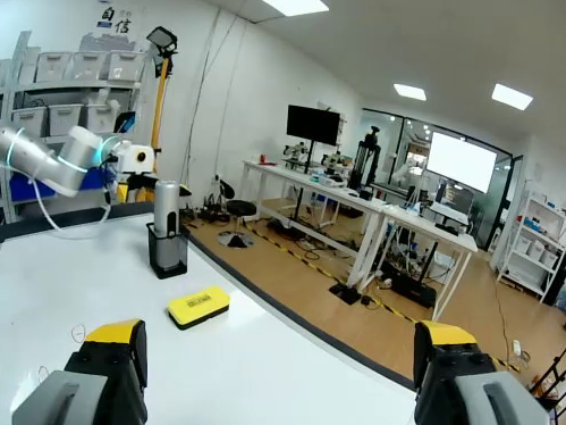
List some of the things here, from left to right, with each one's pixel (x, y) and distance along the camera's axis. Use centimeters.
silver cylinder: [167, 192], 40.8 cm
black square holder: [177, 246], 44.6 cm
yellow whiteboard eraser: [187, 311], 34.8 cm
black stool: [238, 209], 214.7 cm
black monitor: [321, 126], 232.4 cm
white projection screen: [454, 158], 155.5 cm
black monitor: [456, 197], 165.3 cm
white workbench: [464, 244], 127.4 cm

